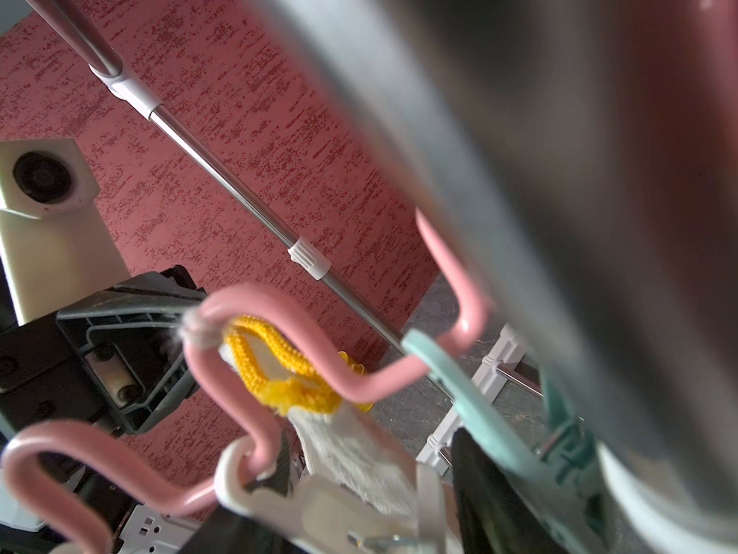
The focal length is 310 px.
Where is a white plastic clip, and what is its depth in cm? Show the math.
Location: (304, 252)
Edges: (293, 244), (325, 274)
Span in pixels = sqrt((325 - 293)^2 + (274 - 244)^2) = 44 px
Actual span: about 5.1 cm
Distance from the camera = focal length * actual span / span in pixels = 310 * 5.1 / 44 = 35.9 cm
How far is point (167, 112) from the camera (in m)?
0.31
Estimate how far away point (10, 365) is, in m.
0.13
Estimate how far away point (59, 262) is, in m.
0.15
